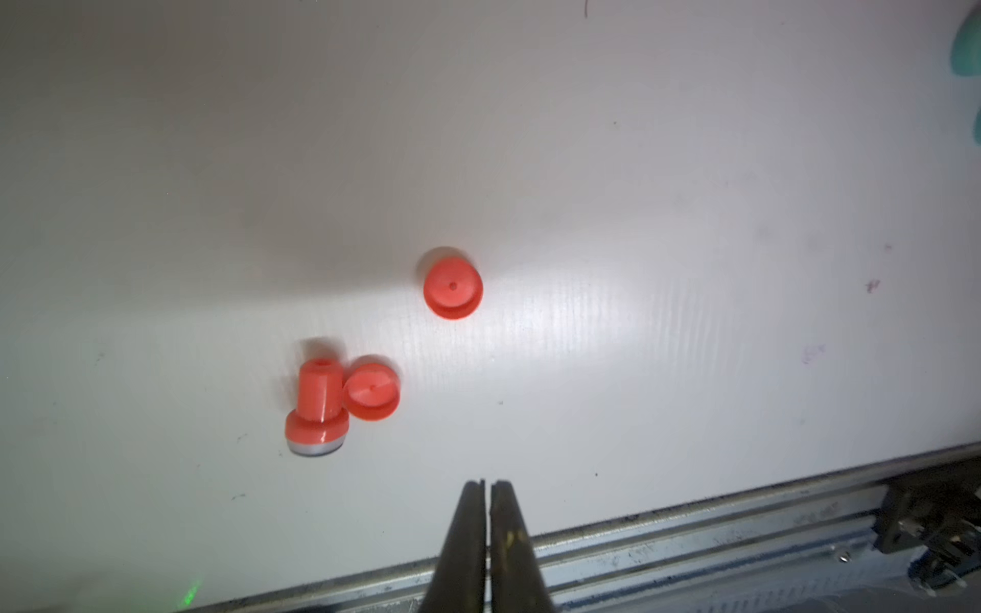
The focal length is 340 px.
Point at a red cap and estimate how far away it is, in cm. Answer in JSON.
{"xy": [454, 286], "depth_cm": 15.6}
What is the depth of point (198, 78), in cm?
11.9
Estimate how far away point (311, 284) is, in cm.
14.8
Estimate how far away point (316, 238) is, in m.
0.142
